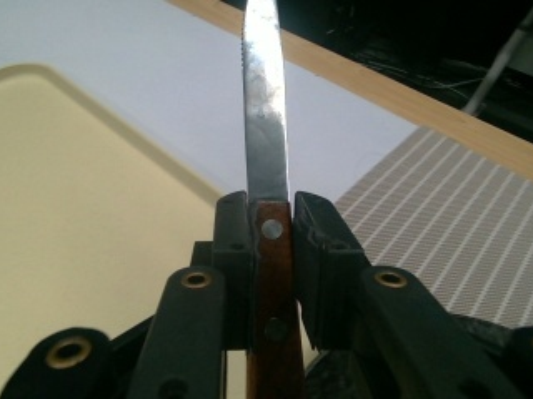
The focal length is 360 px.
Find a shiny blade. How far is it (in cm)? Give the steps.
Pixel: (262, 60)
Edges: (245, 101), (283, 99)
Apparent size = √((283 − 245)² + (101 − 99)²) = 38 px
Actual size ≈ 1.1 cm
Depth = focal length × actual size / apparent size = 360 × 1.1 / 38 = 10.4 cm
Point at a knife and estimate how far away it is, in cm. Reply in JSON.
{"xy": [275, 361], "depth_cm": 8.1}
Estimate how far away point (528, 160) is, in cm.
35.5
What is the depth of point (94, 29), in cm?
43.3
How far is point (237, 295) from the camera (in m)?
0.078
